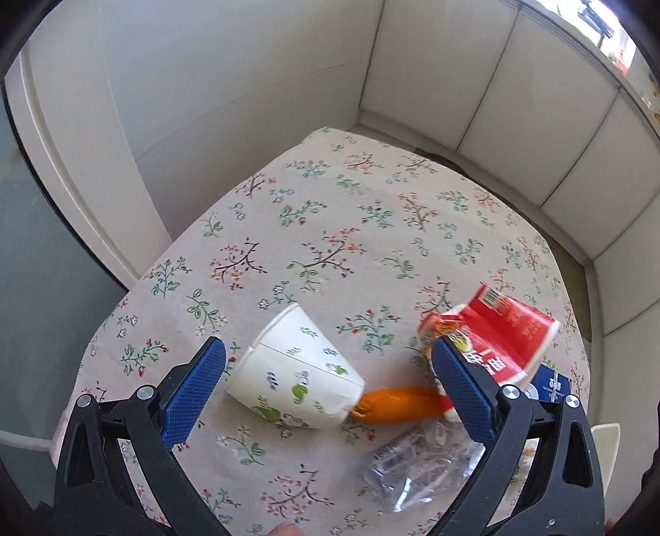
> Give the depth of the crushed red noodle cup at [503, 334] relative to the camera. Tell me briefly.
The distance from the camera to the crushed red noodle cup at [503, 334] is 0.174 meters.
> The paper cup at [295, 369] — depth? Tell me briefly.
Relative to the camera, the paper cup at [295, 369] sits at a depth of 0.157 meters.
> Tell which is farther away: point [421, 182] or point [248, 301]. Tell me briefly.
As for point [421, 182] and point [248, 301], the farther away is point [421, 182].
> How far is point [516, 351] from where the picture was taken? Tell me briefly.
Point [516, 351] appears at a camera distance of 0.159 meters.
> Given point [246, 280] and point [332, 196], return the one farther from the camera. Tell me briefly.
Depth comparison of point [246, 280] and point [332, 196]: the farther is point [332, 196].
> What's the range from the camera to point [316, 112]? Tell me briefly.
Relative to the camera, point [316, 112] sits at a depth of 0.602 meters.
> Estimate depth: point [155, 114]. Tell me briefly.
The depth of point [155, 114] is 0.231 meters.
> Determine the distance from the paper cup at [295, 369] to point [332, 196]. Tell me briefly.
A string stretched from the paper cup at [295, 369] to point [332, 196] would measure 0.201 meters.
